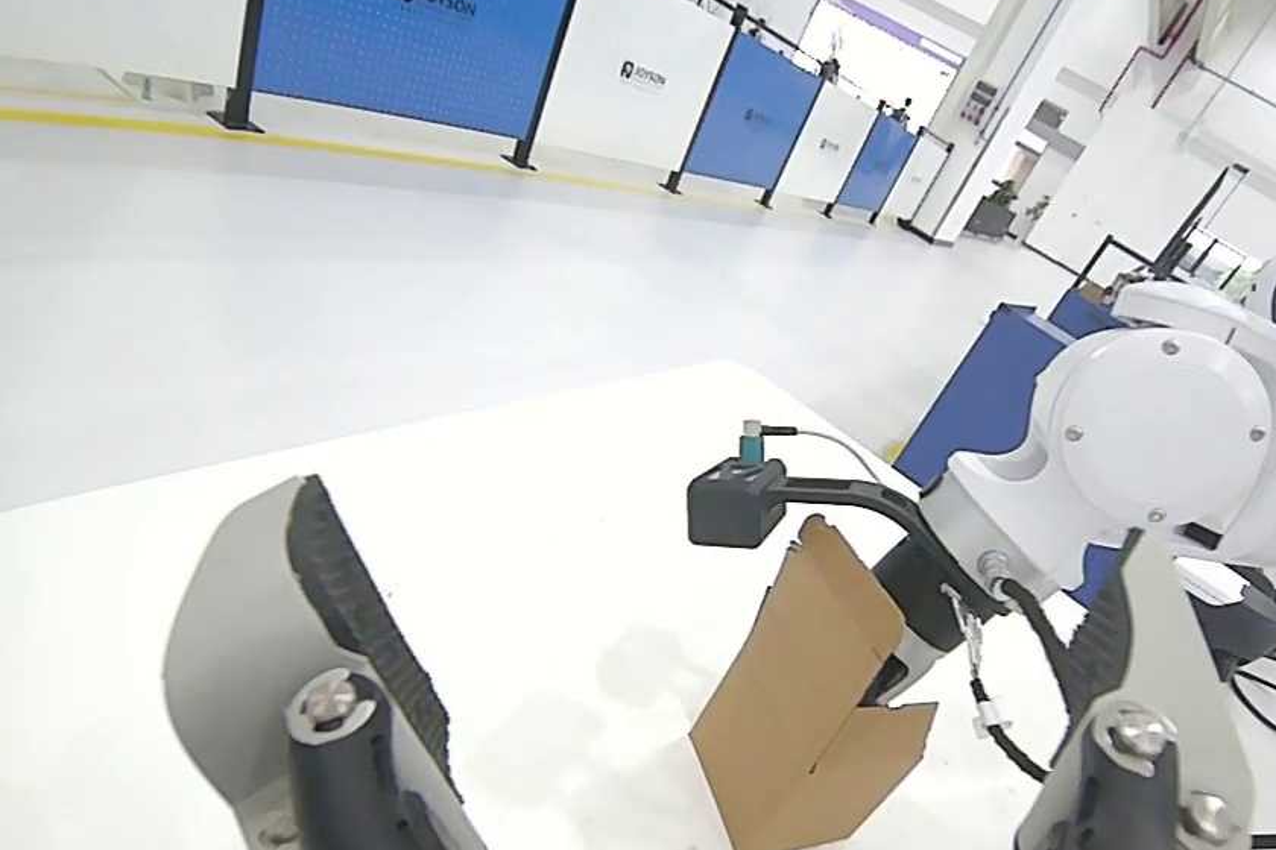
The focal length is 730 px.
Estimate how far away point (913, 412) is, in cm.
334.0
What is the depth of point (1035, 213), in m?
6.700
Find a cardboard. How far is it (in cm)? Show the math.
Pixel: (796, 761)
Endpoints: (734, 663), (917, 762)
Apparent size = √((917 − 734)² + (762 − 663)²) = 208 px
Physical size ≈ 10.6 cm
Distance from the camera = focal length × physical size ÷ apparent size = 730 × 10.6 ÷ 208 = 37.2 cm
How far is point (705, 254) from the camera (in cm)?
379.9
